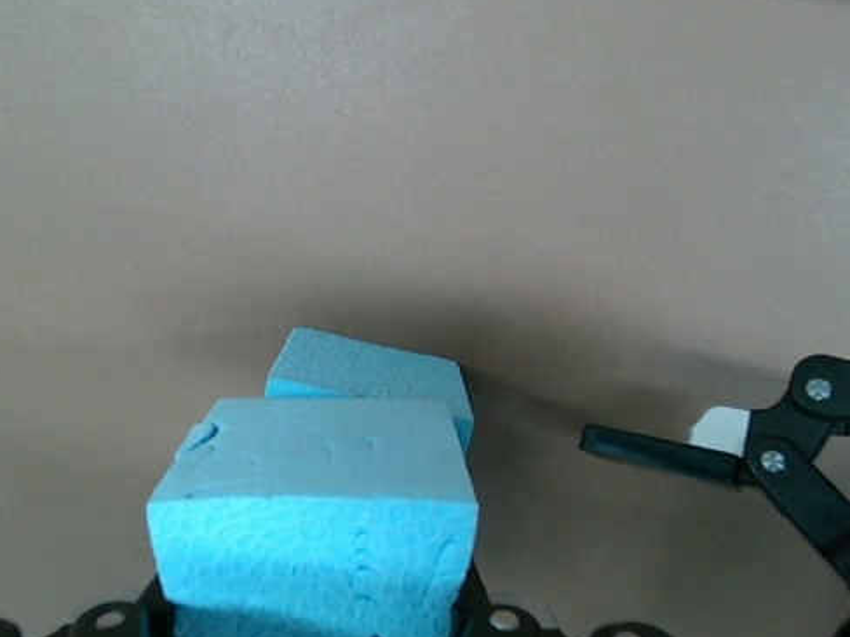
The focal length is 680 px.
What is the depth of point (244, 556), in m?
0.12
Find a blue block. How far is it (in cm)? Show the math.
Position in the image: (314, 523)
Opposite edges: (155, 556), (471, 556)
Apparent span = 471 - 155 = 316 px
Real span ≈ 5.7 cm
Depth = focal length * real span / apparent span = 680 * 5.7 / 316 = 12.3 cm
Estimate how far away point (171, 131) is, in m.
0.23
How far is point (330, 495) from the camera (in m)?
0.12
